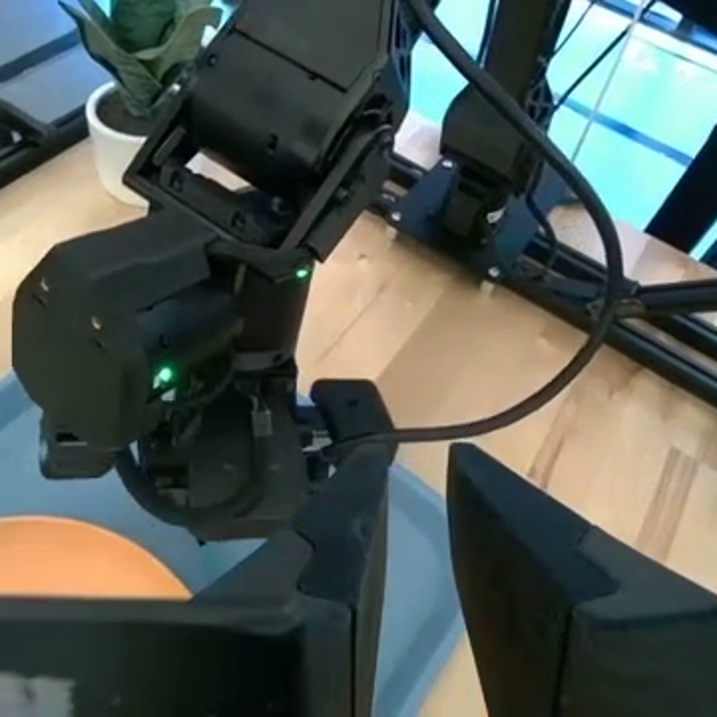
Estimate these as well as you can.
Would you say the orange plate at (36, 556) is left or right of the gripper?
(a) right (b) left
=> b
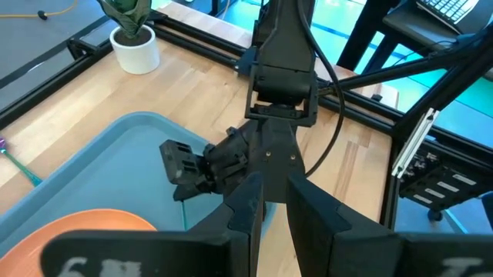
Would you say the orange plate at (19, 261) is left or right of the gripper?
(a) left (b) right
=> a
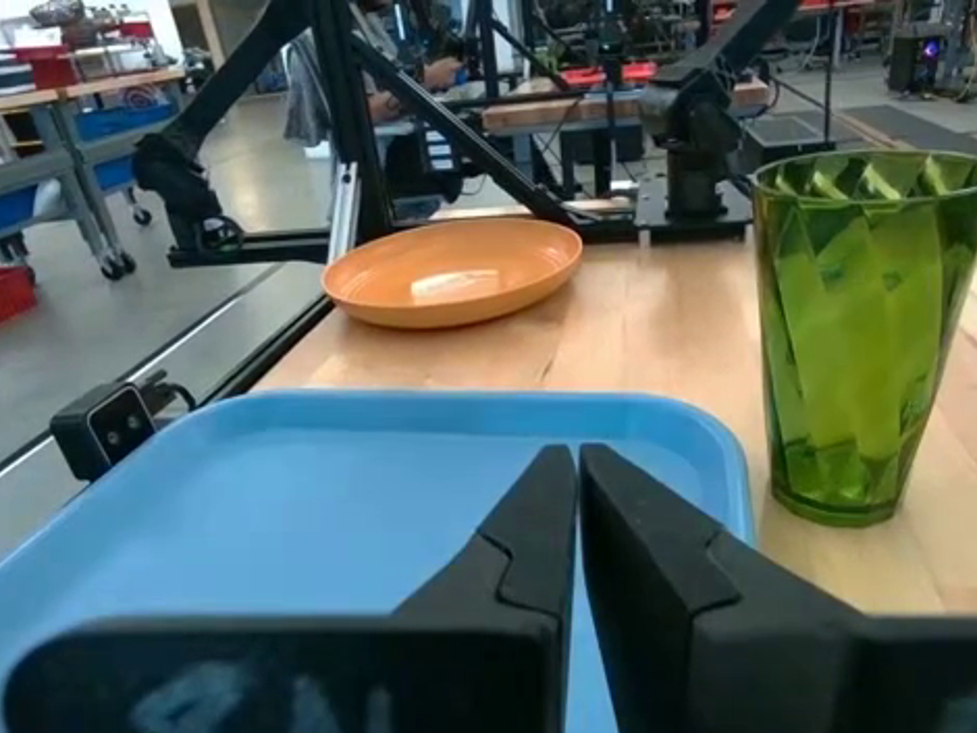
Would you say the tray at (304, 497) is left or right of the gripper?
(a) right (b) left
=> b
